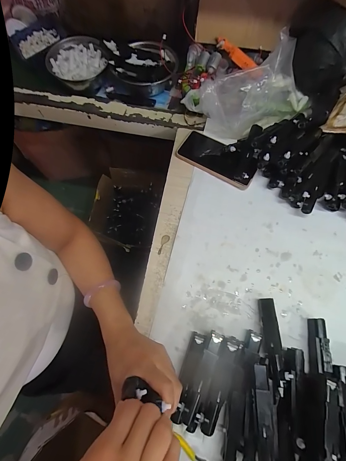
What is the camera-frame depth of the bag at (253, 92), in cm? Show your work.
Opposite edges: (188, 109), (294, 38)
Real size across the line of sight ~ 26.0 cm
Apparent size = sqrt((294 - 188)**2 + (109 - 38)**2) = 128 px
Focal length ~ 220 px
Depth = focal length * real size / apparent size = 220 * 26.0 / 128 = 44.7 cm
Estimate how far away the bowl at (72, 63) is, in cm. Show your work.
Opposite edges: (45, 63), (107, 63)
Real size across the line of sight ~ 15.1 cm
Apparent size = 107 - 45 = 62 px
Depth = focal length * real size / apparent size = 220 * 15.1 / 62 = 53.6 cm
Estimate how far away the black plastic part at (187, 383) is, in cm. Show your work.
Opposite edges: (200, 334), (173, 423)
Real size across the line of sight ~ 13.5 cm
Apparent size = sqrt((200 - 173)**2 + (423 - 334)**2) = 93 px
Depth = focal length * real size / apparent size = 220 * 13.5 / 93 = 31.9 cm
